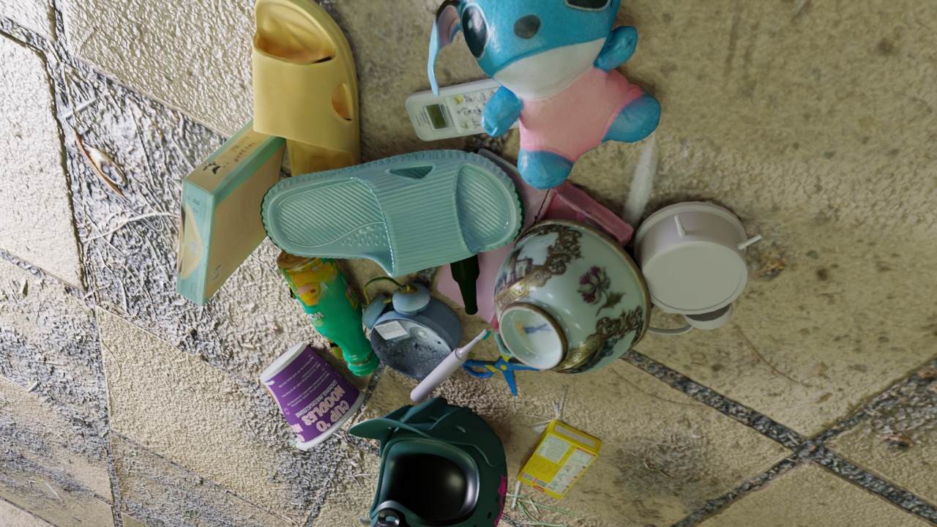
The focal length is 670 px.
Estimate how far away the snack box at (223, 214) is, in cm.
76.6
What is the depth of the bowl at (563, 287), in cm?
65.4
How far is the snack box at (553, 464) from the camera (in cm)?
97.7
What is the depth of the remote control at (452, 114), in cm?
64.0
